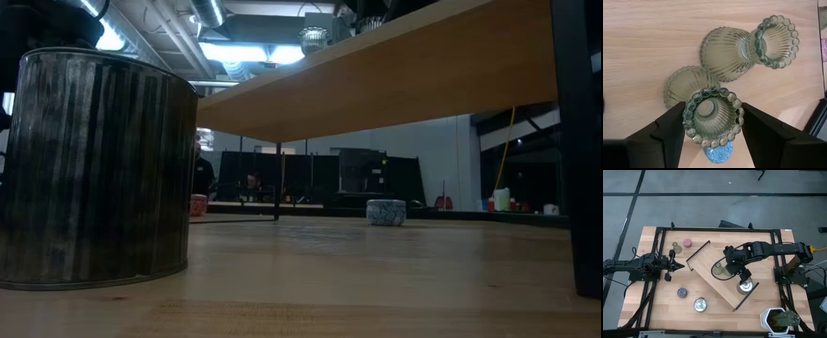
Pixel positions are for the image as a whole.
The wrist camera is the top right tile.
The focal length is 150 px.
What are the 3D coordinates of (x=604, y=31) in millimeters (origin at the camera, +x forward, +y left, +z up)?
(143, 113, 54)

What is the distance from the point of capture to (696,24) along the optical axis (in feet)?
0.587

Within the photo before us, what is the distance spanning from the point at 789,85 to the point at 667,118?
8.56 inches

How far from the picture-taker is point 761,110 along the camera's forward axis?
8.91 inches

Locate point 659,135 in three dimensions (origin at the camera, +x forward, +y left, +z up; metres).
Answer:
(0.059, 0.022, -0.021)

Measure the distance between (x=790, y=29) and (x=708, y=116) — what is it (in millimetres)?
90

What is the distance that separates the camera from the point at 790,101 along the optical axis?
0.245 meters

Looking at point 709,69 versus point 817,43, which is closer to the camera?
point 709,69

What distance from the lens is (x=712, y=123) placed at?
0.351 feet

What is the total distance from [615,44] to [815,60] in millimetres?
287

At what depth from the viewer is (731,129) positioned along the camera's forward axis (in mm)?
102

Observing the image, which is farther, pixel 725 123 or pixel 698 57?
pixel 698 57

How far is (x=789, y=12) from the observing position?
0.232 meters

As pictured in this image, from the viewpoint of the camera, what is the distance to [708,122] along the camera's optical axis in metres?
0.108

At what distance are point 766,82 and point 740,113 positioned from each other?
13.8cm

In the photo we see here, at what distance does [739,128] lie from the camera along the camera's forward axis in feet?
0.331

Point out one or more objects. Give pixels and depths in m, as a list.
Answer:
- olive-green bell-shaped candle stick holder [712,116]: 0.111 m
- blue holder [718,152]: 0.327 m
